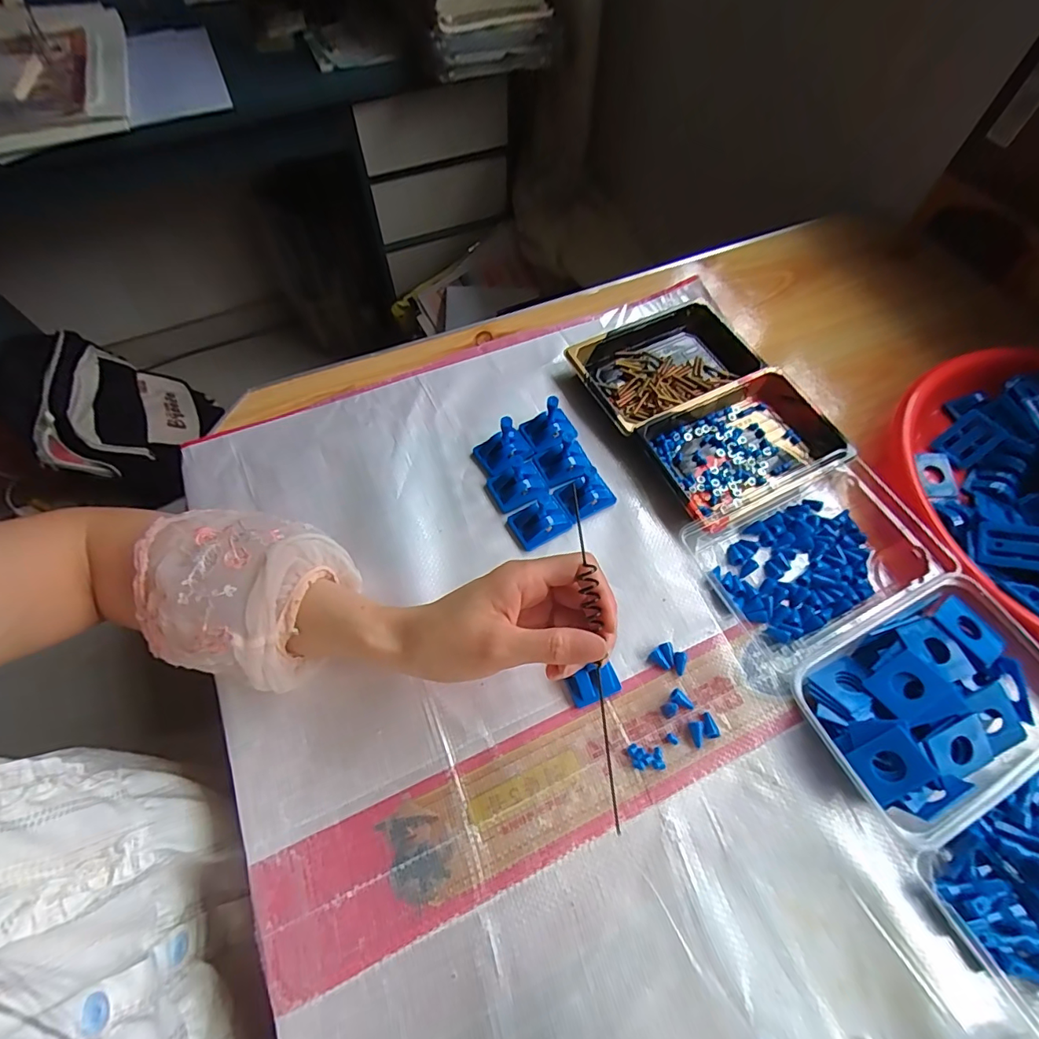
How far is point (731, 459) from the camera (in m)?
0.415
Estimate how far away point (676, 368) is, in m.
0.462
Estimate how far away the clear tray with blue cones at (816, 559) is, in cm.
38.3
